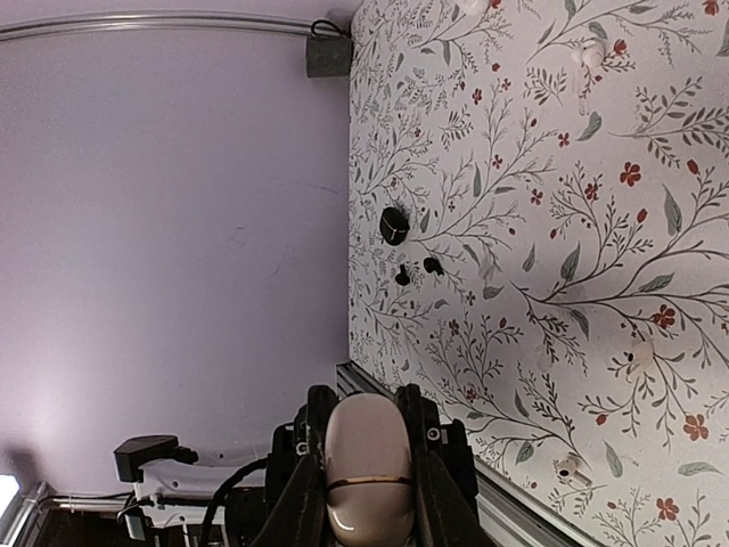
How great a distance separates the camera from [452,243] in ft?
1.371

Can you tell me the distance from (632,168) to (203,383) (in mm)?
779

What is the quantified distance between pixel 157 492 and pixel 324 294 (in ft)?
1.819

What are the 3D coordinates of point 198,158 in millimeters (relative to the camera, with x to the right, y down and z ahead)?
(-325, -218, 688)

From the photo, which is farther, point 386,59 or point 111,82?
point 111,82

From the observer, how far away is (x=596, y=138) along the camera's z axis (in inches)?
9.29

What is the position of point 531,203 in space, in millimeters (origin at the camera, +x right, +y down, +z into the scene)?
(139, -57, 305)

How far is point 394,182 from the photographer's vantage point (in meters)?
0.547

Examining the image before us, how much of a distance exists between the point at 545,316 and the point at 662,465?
15.3 centimetres

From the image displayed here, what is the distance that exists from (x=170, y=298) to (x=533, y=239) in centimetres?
65.0

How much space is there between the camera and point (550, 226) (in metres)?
0.287

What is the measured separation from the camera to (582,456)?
247 mm

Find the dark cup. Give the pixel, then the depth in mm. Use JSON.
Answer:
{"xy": [328, 55], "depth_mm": 686}

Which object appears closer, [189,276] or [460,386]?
[460,386]

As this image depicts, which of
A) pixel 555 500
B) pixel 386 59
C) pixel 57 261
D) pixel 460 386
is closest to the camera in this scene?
pixel 555 500

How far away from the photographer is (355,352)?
0.715m

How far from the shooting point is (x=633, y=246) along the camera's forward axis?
0.216 m

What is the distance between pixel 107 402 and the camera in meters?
0.645
